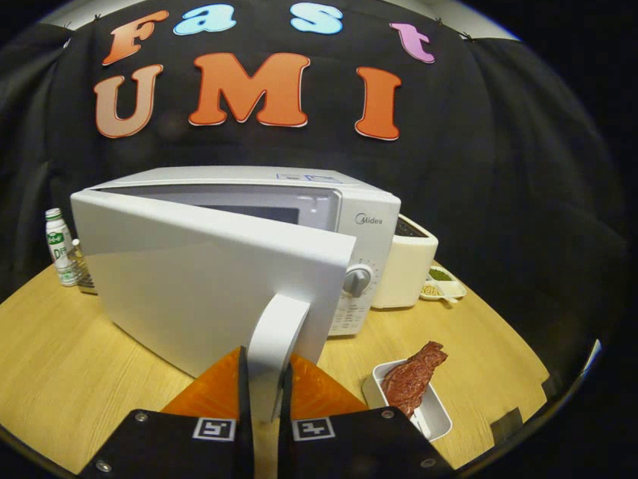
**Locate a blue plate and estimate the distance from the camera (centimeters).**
I'd need a view that shows the blue plate, and this one doesn't.

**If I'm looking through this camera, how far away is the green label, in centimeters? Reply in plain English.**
Its depth is about 29.8cm.

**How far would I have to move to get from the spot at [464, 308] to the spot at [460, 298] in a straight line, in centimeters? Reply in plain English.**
That's roughly 4.4cm.

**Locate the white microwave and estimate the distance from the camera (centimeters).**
[357, 226], 27.5cm

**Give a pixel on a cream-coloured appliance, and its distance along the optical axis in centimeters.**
[407, 268], 42.0cm

